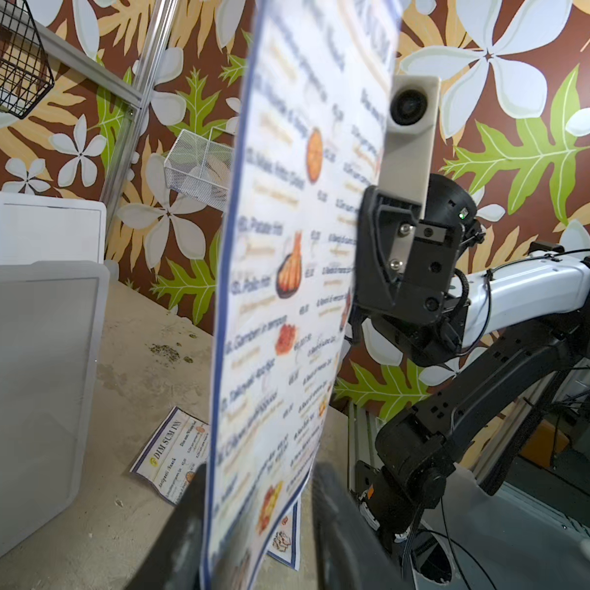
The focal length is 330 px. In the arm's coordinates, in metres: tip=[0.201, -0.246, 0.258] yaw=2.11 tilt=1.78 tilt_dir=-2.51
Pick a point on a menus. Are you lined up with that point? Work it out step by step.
Menus: pixel (320, 62)
Spot straight below the gripper: (248, 520)
Error right in the image ≈ -0.028 m (as if seen from straight overhead; perspective puts the point's pixel right of the landing spot)
Error up in the image ≈ -0.009 m (as if seen from straight overhead; perspective puts the point's pixel above the landing spot)
Image right, in the arm's axes = (cos(yaw), sin(yaw)) = (cos(2.11), sin(2.11)) = (-0.513, 0.858)
Image up, in the arm's axes = (-sin(yaw), cos(yaw)) = (-0.858, -0.513)
Move = error right · image right + error up · image up = -0.028 · (-0.513, 0.858) + (-0.009) · (-0.858, -0.513) = (0.022, -0.019) m
Target = tip + move = (0.201, -0.246) + (0.022, -0.019) = (0.223, -0.265) m
Distance to move = √(0.022² + (-0.019)²) = 0.029 m
Lined up (within 0.02 m)? 0.029 ≥ 0.02, so no
